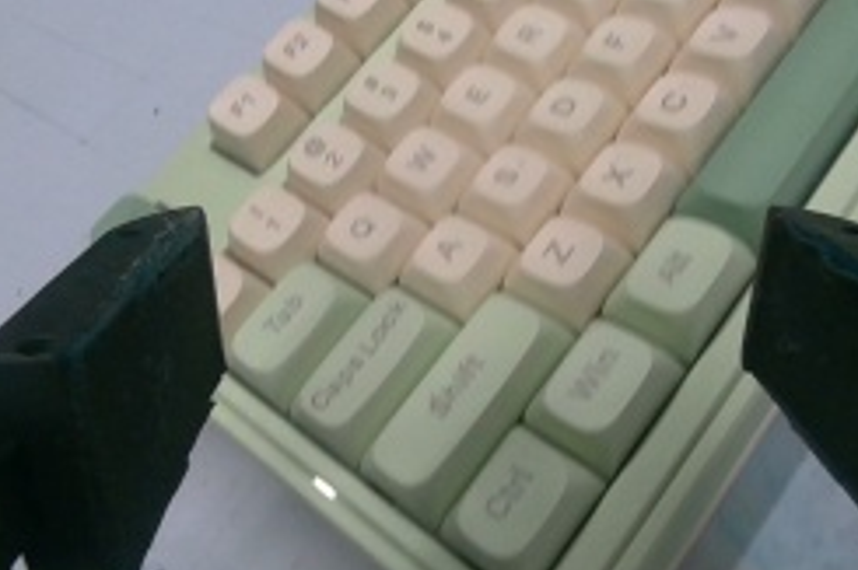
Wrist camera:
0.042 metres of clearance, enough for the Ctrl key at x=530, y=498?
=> Yes
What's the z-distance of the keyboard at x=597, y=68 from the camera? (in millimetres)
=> 154 millimetres
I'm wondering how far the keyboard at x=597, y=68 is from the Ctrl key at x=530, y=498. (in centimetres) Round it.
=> 9 centimetres
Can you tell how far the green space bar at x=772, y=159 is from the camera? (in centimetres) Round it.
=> 13 centimetres
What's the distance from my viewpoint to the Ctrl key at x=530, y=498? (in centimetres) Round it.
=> 12 centimetres
